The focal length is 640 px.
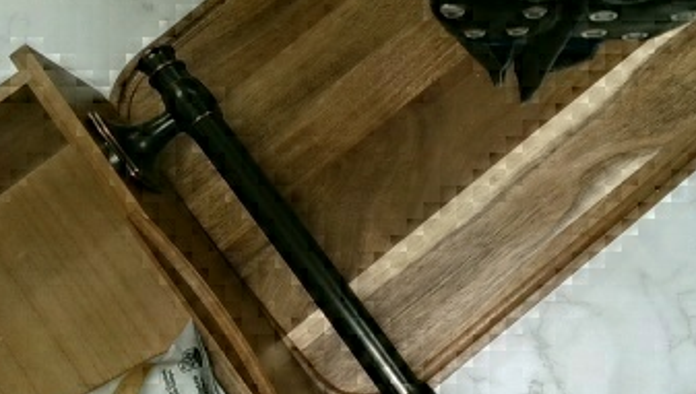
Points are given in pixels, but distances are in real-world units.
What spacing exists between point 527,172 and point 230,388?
0.789 ft

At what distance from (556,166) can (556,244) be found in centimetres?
5.4

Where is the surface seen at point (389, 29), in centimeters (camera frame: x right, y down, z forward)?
(3.0, -12.0, 45.4)

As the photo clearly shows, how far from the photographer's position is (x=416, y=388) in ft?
1.16

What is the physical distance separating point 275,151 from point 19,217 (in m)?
0.17

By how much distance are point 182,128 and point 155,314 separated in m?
0.13

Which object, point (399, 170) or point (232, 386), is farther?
point (399, 170)

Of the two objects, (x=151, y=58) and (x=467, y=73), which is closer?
(x=151, y=58)

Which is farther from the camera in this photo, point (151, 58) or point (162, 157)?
point (162, 157)

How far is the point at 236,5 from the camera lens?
465mm

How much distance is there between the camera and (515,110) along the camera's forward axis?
0.44 metres

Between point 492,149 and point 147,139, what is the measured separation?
225 mm

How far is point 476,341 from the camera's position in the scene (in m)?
0.42

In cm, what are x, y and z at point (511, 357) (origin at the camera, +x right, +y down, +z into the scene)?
(11.1, 11.0, 42.9)

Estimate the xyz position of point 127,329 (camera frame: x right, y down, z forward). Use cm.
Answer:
(-14.4, 8.6, 42.9)

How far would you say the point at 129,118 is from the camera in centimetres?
45.1

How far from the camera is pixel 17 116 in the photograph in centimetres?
39.8

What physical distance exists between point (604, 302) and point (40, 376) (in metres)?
0.38

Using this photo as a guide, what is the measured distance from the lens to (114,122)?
0.41 metres

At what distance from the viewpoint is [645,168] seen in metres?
0.43

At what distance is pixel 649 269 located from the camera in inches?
16.82
